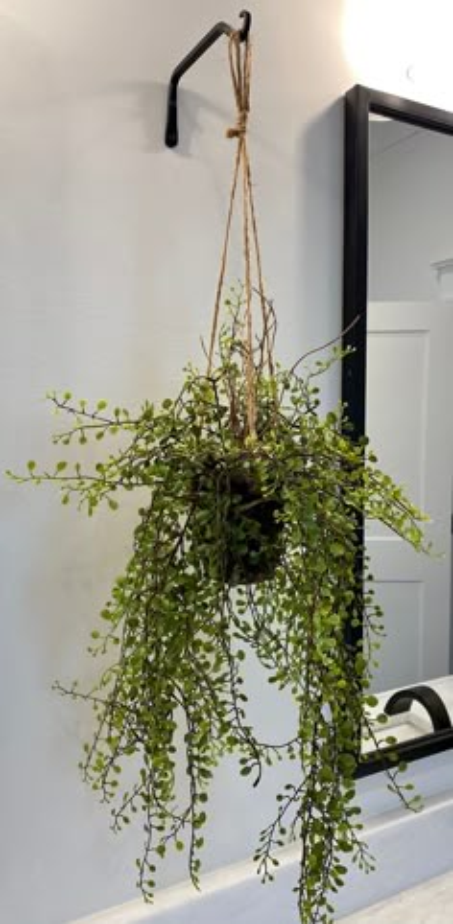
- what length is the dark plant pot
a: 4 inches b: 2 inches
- a
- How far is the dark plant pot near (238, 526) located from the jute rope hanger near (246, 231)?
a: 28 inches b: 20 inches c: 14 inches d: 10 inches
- d
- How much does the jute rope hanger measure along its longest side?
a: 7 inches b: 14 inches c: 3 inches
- b
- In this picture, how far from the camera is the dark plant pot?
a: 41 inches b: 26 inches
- b
